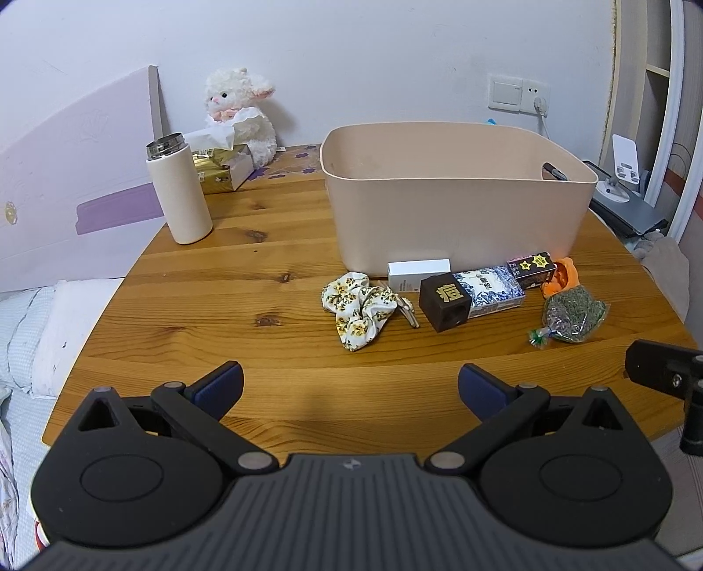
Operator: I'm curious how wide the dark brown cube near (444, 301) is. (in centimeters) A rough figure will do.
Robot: 4 cm
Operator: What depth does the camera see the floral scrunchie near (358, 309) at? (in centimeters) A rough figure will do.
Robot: 28 cm
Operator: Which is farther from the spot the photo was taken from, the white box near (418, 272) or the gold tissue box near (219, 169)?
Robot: The gold tissue box
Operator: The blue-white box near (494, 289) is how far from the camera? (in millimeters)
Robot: 285 mm
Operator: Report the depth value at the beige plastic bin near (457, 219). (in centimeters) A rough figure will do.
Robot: 27 cm
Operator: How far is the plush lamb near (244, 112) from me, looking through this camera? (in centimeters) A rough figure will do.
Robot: 56 cm
